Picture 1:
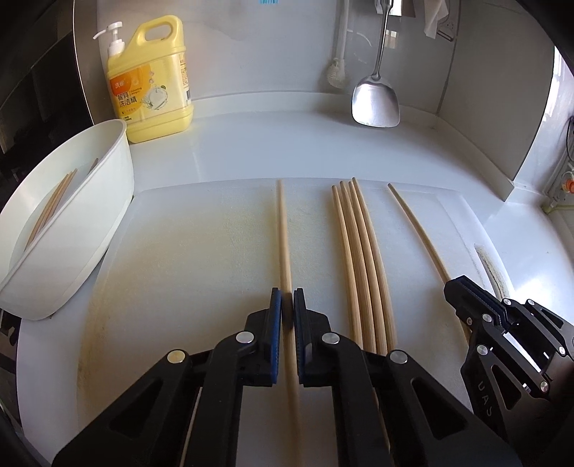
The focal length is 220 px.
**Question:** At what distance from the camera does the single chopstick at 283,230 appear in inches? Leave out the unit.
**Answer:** 6.5

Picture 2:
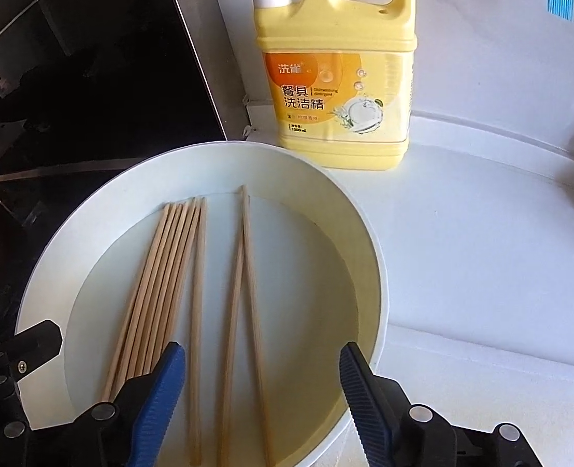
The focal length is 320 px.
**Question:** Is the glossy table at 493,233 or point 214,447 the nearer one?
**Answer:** point 214,447

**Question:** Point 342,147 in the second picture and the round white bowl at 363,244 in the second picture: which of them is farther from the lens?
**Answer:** point 342,147 in the second picture

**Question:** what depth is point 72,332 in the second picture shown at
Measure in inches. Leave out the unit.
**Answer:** 9.3

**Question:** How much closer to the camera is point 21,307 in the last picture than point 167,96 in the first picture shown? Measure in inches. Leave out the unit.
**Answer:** 2.3

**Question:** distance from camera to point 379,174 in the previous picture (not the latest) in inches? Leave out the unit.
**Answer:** 9.3

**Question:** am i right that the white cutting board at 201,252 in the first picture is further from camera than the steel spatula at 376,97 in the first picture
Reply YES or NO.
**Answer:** NO

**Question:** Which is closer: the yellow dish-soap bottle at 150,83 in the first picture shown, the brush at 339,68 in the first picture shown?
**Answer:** yellow dish-soap bottle

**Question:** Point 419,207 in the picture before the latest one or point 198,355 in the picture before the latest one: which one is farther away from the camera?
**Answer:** point 419,207 in the picture before the latest one

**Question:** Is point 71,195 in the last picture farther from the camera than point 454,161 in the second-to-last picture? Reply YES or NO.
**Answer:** YES

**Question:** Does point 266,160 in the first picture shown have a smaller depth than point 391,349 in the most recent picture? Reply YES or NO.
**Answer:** NO

